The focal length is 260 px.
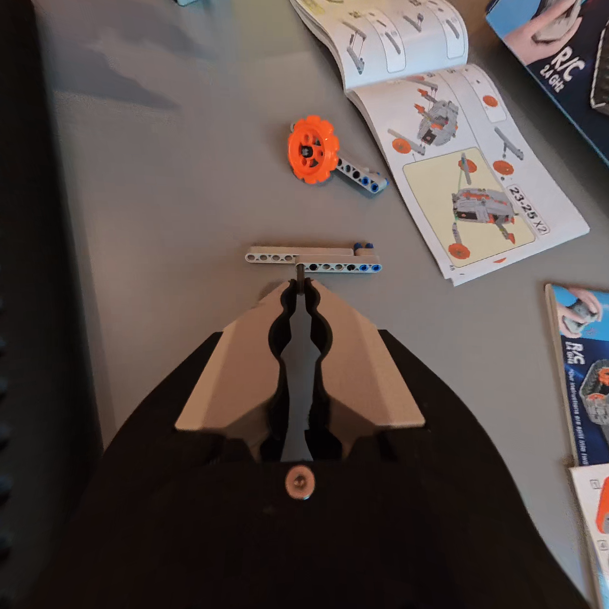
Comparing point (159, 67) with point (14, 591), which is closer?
point (14, 591)

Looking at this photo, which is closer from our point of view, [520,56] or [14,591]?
[14,591]

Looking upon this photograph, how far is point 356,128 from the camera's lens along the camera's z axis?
209 mm

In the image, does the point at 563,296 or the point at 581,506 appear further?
the point at 563,296

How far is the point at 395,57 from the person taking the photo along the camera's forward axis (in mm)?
217

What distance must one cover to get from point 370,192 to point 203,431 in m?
0.177

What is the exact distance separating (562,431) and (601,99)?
0.760ft

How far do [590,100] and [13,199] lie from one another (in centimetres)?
39.1

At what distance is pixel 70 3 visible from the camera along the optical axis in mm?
225

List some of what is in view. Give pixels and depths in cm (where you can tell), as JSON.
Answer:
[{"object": "grey beam assembly", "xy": [313, 260], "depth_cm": 15.8}, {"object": "orange wheel", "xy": [313, 149], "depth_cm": 17.3}, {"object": "open instruction booklet", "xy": [461, 148], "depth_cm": 20.5}, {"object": "grey table", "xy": [165, 230], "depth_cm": 17.4}, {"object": "short dark axle", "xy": [300, 274]}]

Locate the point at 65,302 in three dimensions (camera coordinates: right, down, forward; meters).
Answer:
(-0.137, -0.001, 0.147)

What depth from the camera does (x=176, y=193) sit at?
182 mm

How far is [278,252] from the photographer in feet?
0.537

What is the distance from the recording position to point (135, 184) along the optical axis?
182 millimetres

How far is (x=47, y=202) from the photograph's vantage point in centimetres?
16.0

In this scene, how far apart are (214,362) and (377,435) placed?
5.3 cm

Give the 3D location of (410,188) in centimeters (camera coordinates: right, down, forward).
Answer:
(8.1, -8.8, 19.3)

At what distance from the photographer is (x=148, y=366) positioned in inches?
5.91
